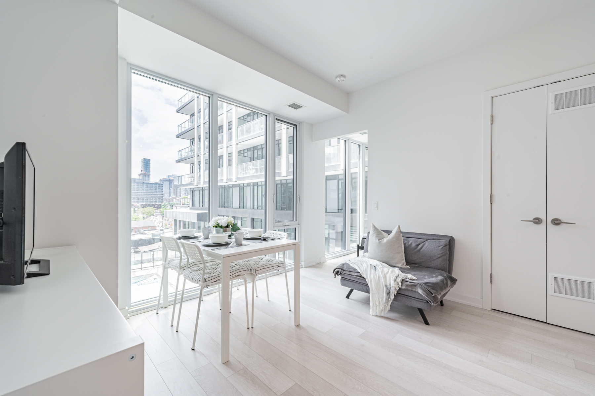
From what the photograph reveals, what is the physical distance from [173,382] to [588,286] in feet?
10.9

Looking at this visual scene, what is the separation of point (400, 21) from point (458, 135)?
138cm

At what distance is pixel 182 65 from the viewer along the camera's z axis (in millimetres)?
2531

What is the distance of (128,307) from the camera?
2.46 meters

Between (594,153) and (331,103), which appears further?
(331,103)

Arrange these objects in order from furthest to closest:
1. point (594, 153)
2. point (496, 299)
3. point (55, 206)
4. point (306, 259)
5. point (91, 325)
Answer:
point (306, 259) → point (496, 299) → point (594, 153) → point (55, 206) → point (91, 325)

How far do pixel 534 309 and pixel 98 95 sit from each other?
412 centimetres

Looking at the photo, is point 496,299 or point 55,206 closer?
point 55,206

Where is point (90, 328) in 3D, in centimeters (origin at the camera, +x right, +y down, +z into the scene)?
(-44, 28, 54)

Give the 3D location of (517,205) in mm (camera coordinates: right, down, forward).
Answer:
(2187, 71, 2508)

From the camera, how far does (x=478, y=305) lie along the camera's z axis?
2717 mm

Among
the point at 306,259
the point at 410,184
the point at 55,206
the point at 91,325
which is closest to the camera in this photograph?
the point at 91,325

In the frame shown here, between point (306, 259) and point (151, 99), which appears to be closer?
point (151, 99)

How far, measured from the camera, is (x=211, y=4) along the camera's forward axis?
2.17 meters

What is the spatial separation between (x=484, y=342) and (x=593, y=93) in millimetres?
2298

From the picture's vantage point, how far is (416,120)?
323 cm

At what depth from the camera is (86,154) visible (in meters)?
1.73

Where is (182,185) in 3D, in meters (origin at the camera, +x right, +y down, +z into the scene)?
(-1.33, -0.14, 2.91)

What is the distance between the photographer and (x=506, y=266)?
2.57 m

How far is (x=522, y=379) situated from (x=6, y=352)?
95.8 inches

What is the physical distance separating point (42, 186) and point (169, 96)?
1.63 metres

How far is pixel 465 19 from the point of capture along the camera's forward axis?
238 cm

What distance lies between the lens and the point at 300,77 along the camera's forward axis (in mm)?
3182
